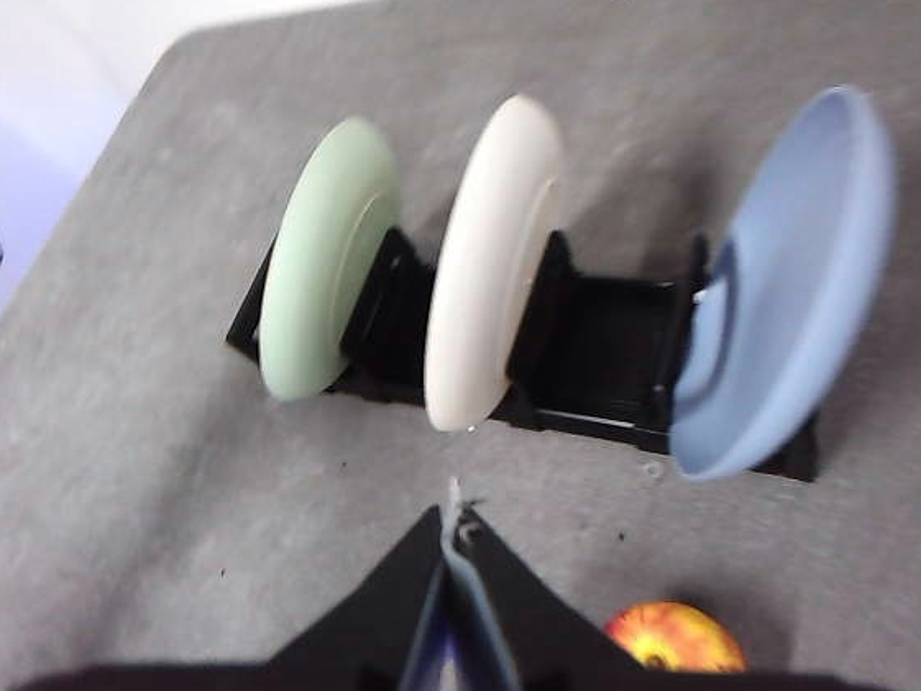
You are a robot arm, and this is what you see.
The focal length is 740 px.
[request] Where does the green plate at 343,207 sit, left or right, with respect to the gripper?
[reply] left
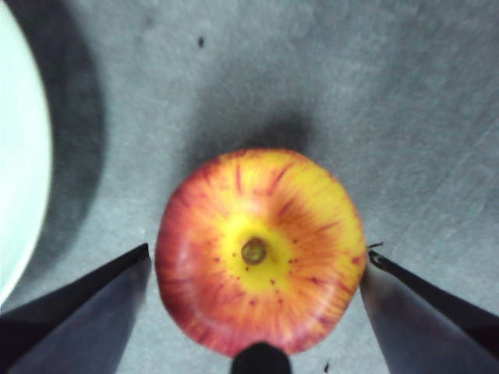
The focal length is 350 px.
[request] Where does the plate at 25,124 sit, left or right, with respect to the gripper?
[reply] left
